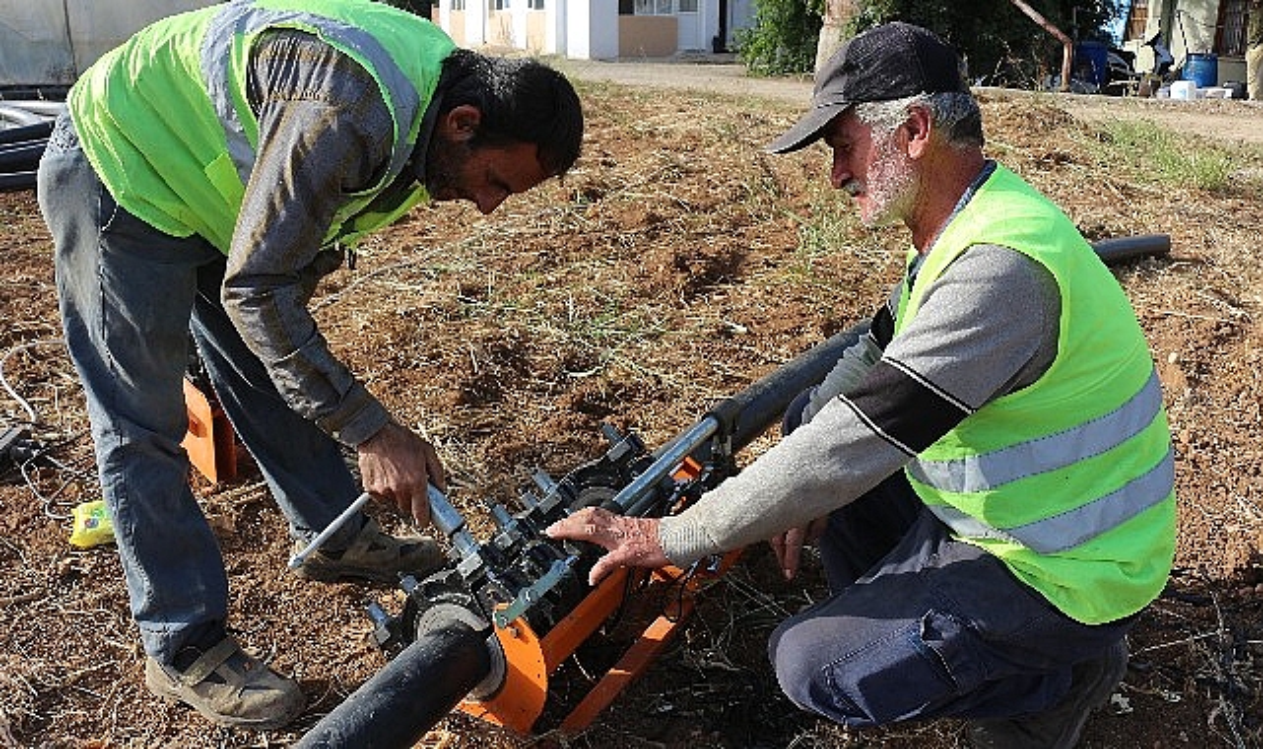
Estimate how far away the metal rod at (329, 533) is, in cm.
269.3
